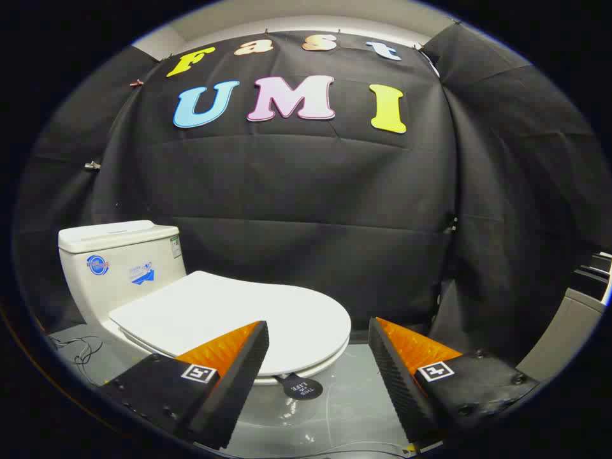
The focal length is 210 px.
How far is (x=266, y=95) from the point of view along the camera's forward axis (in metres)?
0.730

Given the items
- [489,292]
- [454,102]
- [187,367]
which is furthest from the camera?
[454,102]

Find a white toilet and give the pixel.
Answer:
(118, 280)

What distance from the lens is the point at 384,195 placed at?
0.776m

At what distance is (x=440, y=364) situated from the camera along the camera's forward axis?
2.40 inches

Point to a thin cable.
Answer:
(80, 350)

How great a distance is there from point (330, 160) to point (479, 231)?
0.701m

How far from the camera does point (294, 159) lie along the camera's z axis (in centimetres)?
76.1

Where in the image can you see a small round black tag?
(302, 387)

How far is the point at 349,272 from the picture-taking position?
0.807 meters

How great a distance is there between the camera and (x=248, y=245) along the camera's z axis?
785mm

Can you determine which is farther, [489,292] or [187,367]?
[489,292]

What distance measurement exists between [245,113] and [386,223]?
2.624 feet

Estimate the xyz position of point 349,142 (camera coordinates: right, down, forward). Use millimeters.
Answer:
(165, -401, 756)

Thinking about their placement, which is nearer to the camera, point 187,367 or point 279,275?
point 187,367

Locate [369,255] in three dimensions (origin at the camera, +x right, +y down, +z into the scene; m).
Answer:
(0.253, 0.118, 0.801)

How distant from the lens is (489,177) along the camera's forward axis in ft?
1.903

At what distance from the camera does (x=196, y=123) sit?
734 millimetres

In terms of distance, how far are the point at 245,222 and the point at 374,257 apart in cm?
53.5

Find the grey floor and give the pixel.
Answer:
(347, 408)

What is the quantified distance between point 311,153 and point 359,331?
0.887 meters
